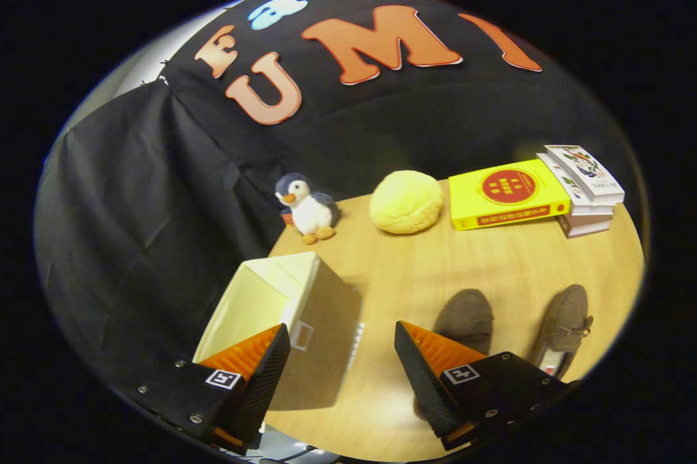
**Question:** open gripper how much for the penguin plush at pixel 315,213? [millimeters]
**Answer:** 115mm

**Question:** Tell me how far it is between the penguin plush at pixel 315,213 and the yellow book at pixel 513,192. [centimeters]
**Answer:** 49.1cm

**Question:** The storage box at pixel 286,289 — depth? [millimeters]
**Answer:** 403mm

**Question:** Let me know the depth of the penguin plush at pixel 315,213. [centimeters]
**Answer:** 56.5cm

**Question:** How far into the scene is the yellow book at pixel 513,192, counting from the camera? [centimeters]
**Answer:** 32.1cm

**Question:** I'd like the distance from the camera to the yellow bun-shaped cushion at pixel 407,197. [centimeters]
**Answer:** 39.5cm

